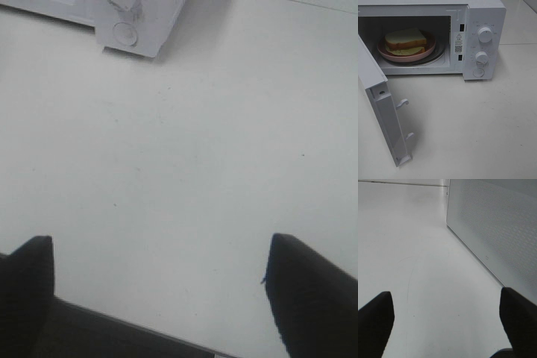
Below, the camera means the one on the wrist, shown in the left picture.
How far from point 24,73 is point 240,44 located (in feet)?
1.09

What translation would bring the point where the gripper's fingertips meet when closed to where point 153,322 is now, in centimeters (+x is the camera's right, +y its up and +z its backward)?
(-1.9, -10.9, -23.8)

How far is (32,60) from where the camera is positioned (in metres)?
0.53

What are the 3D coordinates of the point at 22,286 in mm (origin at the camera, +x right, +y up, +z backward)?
(-39, -27, -93)

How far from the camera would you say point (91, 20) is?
1.756 feet

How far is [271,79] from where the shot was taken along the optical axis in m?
0.56

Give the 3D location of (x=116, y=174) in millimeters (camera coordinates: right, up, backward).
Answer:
(-75, 5, -442)

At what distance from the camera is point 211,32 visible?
0.60 meters

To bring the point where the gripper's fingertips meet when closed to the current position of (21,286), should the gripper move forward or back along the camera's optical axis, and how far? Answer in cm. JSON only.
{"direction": "back", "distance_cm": 2.9}

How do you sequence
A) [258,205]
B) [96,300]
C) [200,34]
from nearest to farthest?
[96,300] → [258,205] → [200,34]

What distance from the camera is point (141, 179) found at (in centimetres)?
44.2

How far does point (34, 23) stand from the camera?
1.889 feet

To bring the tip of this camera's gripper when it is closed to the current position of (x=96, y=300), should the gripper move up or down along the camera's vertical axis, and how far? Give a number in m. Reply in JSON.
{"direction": "down", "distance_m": 0.091}

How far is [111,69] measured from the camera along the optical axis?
1.764 feet

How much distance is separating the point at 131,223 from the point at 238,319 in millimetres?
145

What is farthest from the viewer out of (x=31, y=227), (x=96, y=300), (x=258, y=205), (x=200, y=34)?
(x=200, y=34)

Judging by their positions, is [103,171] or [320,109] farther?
[320,109]

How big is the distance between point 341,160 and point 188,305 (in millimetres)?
272

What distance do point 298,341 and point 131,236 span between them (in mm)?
311

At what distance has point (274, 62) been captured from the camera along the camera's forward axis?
577mm

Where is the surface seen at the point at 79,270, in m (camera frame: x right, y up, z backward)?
(-0.100, -0.093, -0.378)

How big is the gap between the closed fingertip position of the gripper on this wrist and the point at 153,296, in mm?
267

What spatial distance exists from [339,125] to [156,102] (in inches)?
9.93

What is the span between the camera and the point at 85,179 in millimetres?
435

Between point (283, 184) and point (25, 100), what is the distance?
353 millimetres

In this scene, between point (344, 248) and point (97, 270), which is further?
point (344, 248)

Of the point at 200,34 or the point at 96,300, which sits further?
the point at 200,34
